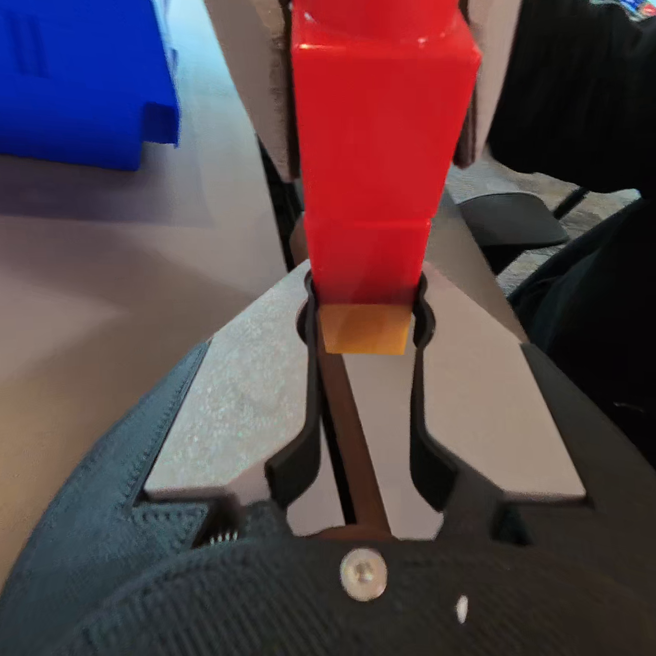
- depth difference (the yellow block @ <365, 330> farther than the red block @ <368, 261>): 3 cm
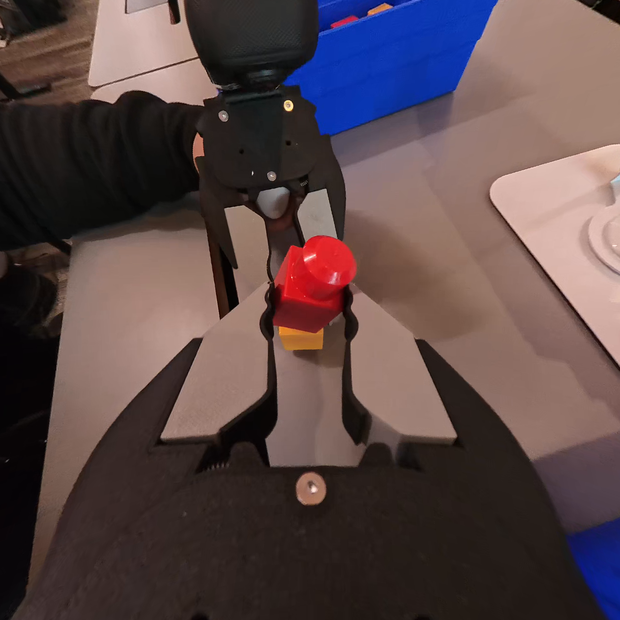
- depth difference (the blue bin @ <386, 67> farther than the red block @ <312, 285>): 16 cm
